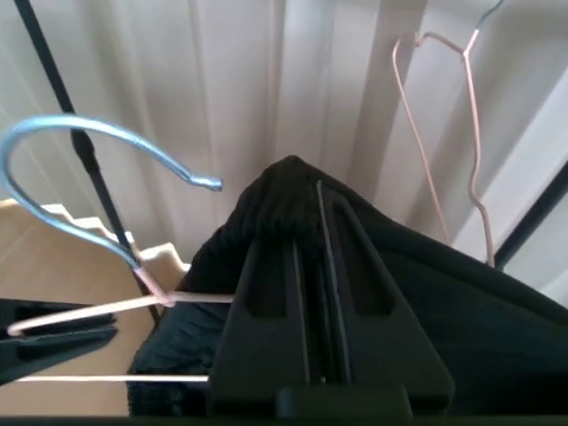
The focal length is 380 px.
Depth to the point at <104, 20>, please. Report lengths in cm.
80.4 centimetres
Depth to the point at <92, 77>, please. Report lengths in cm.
94.2 centimetres
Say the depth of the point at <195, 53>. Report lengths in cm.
79.2 centimetres
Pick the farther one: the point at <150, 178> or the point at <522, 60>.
The point at <150, 178>
